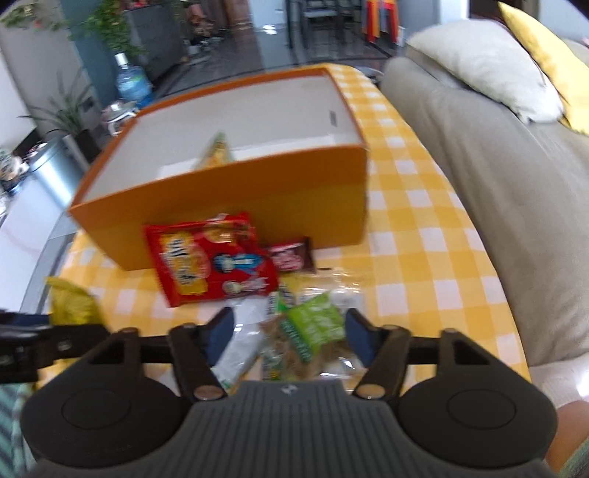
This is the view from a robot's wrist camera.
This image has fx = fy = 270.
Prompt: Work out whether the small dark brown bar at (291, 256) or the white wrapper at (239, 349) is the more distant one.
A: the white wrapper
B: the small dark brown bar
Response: B

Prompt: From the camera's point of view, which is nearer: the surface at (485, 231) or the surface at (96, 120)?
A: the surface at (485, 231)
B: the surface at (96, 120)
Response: A

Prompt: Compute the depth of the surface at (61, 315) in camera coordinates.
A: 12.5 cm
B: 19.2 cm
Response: A

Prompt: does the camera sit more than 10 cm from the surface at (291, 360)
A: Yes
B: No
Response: A

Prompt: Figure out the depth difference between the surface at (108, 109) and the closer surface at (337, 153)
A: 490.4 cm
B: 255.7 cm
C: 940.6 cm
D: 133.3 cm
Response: D

